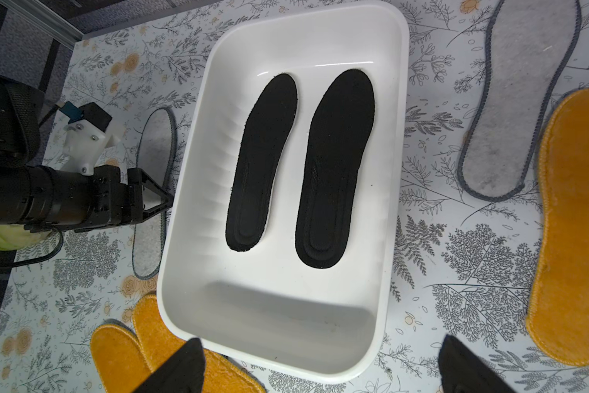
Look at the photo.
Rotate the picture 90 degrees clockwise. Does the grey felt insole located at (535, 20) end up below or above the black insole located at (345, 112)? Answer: Below.
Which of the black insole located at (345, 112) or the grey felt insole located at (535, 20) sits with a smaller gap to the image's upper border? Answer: The grey felt insole.
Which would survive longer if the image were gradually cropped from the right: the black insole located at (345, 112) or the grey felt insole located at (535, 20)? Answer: The black insole.
